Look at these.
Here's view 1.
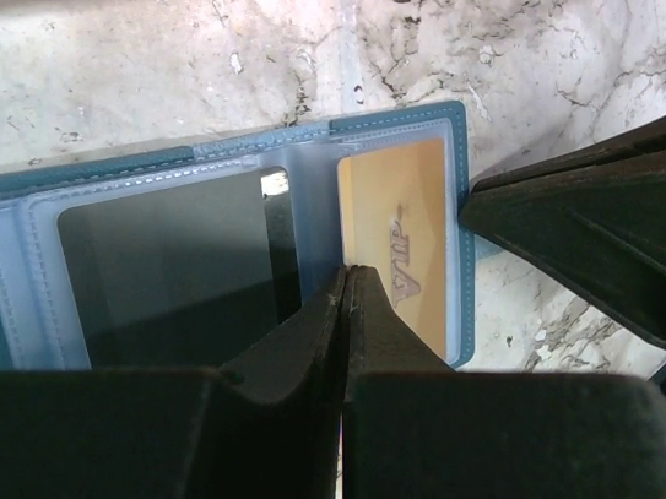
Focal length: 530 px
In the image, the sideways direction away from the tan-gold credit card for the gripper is left.
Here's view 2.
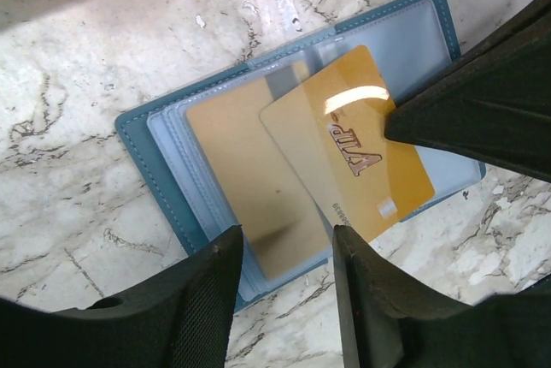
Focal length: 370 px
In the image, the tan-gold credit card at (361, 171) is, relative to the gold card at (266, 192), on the right.
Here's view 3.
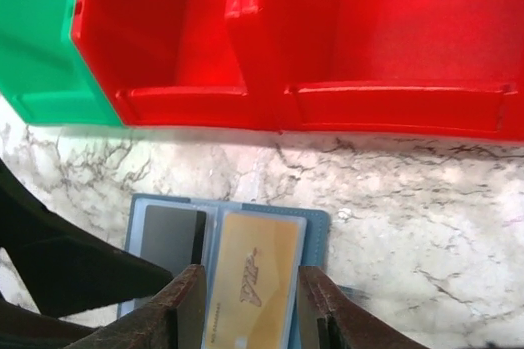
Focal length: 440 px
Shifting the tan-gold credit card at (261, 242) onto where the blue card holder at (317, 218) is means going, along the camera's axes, 1.3 inches right, 0.6 inches up and 0.4 inches back.
